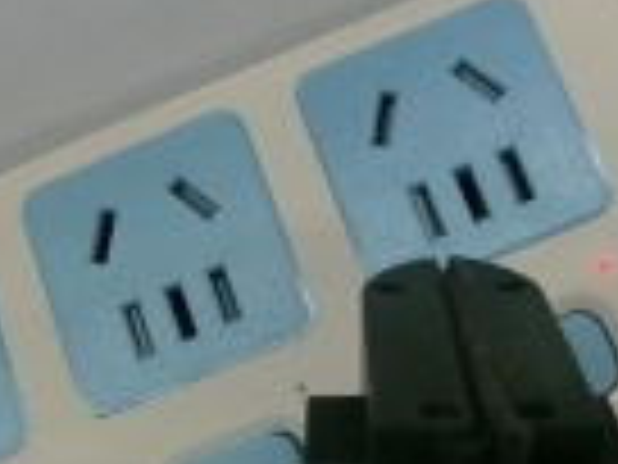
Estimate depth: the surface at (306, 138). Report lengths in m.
0.14 meters.

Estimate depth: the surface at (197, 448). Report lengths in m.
0.13 meters.

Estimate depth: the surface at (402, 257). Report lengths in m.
0.13 meters.

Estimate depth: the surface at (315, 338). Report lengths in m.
0.13 meters.

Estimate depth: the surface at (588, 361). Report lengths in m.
0.12 meters.

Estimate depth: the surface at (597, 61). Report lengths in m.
0.13 meters.

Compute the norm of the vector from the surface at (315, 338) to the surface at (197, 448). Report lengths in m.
0.02 meters.

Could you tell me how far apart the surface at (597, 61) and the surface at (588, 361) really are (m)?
0.04 meters.

